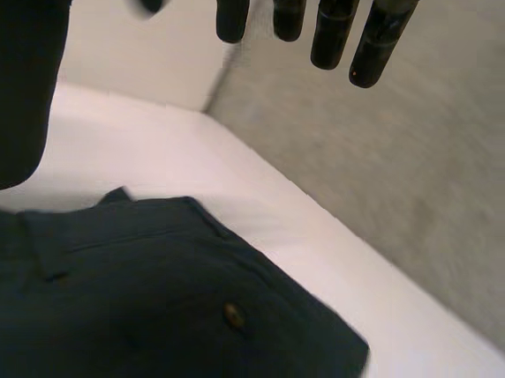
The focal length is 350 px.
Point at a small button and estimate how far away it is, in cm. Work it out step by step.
Position in the image: (233, 314)
Endpoints: (225, 303), (242, 328)
Size in pixels = √((242 - 225)² + (328 - 303)²) = 30 px
Actual size ≈ 2.7 cm
Depth = focal length × actual size / size in pixels = 350 × 2.7 / 30 = 31.5 cm
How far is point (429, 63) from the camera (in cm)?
59.2
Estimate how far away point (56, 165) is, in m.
0.429
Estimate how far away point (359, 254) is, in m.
0.587
